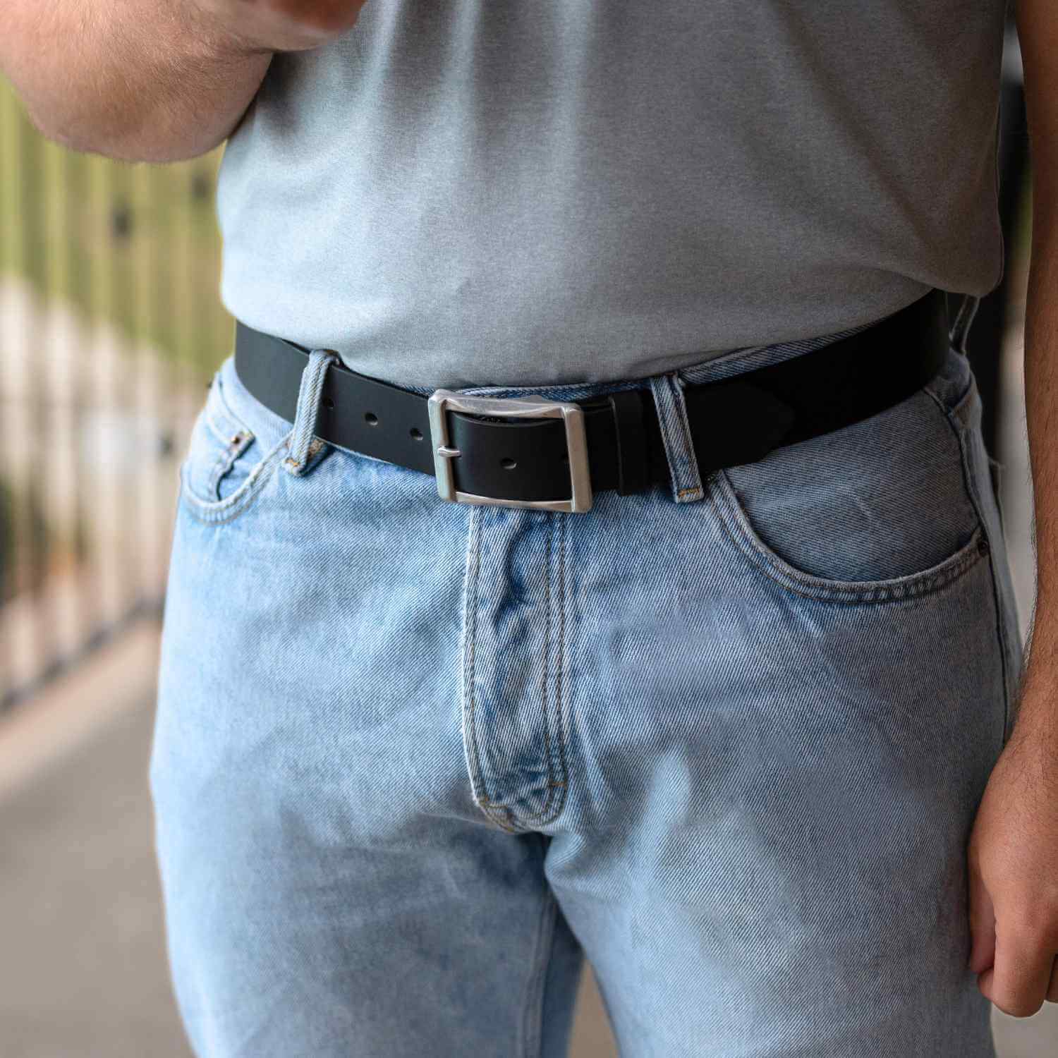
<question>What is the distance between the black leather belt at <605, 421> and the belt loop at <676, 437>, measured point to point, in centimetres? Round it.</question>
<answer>About 3 centimetres.</answer>
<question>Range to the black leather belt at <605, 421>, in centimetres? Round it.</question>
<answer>Around 85 centimetres.</answer>
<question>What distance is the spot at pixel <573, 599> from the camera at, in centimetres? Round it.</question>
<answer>It's roughly 85 centimetres from the lens.</answer>
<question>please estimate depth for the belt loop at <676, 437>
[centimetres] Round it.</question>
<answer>84 centimetres.</answer>
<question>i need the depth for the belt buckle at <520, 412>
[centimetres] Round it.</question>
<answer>I'd say 85 centimetres.</answer>
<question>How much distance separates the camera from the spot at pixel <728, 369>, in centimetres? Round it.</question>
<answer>85 centimetres or so.</answer>
